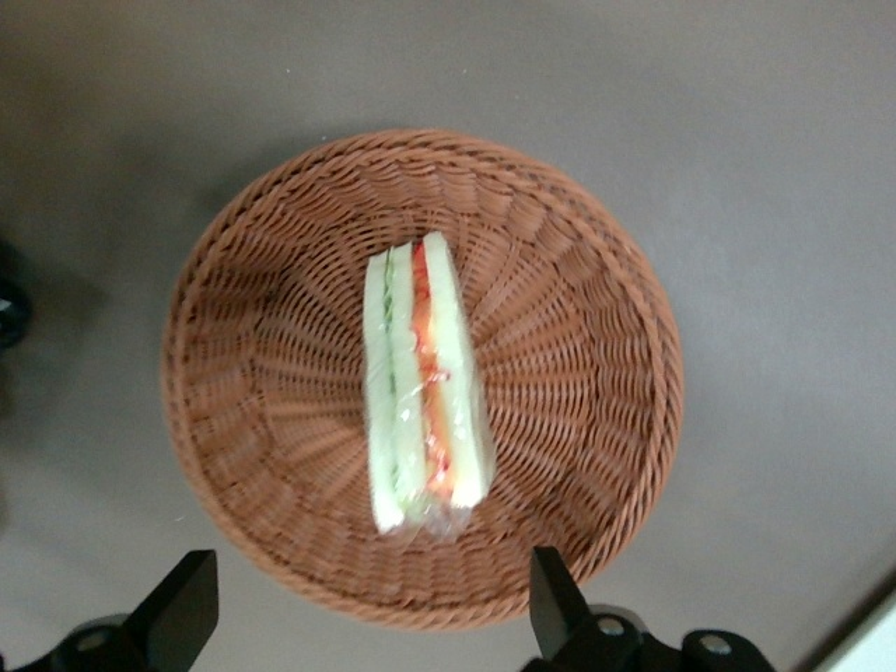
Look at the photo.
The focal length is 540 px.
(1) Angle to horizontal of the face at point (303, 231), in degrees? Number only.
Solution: 58
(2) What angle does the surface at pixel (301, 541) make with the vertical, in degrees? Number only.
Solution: 33
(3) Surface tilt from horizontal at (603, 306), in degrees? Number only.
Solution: 64
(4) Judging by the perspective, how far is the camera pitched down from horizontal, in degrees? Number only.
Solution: 76
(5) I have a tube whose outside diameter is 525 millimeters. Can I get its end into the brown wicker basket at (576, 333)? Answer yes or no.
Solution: No.
